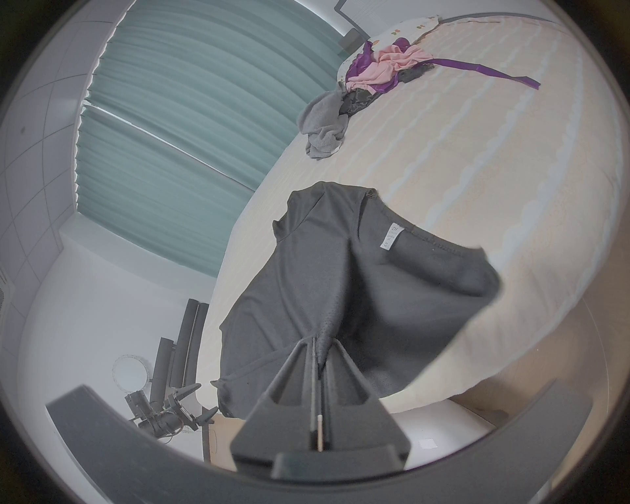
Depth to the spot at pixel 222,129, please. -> 48.8 inches.
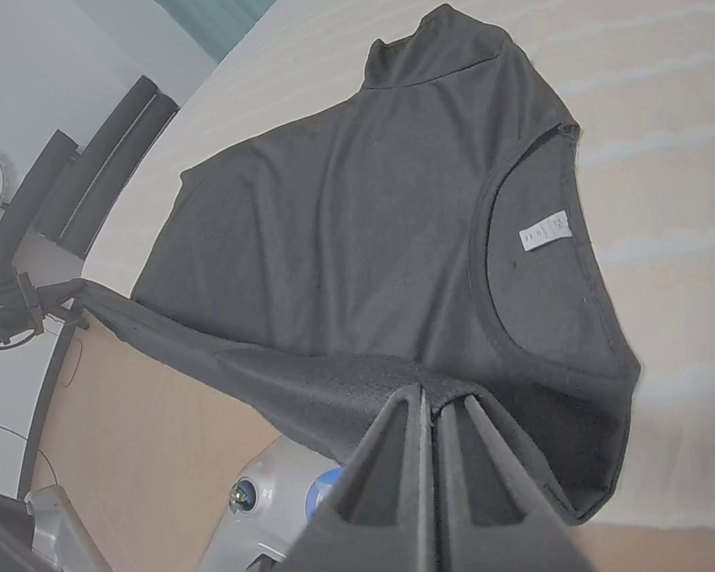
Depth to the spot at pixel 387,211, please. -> 11.1 inches.
